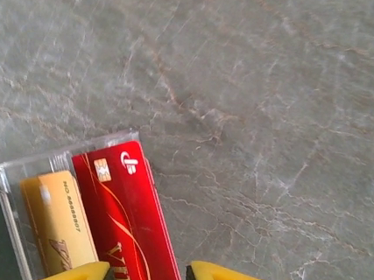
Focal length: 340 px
From the jaws, how far left or right is the tan card at x=61, y=225?
(A) left 1.8 inches (B) right 1.8 inches
Answer: A
Estimate the left/right move needed to align the gripper with the red card at x=129, y=221. In inches, please.
Answer: Left 0.4 inches
Going 4 inches along the direction the fingers point: short of the red card at x=129, y=221 still?
(A) Yes (B) No
Answer: B
How far into the scene is the tan card at x=61, y=225, counting from the camera?
(A) 6.7 inches (B) 12.1 inches
Answer: A
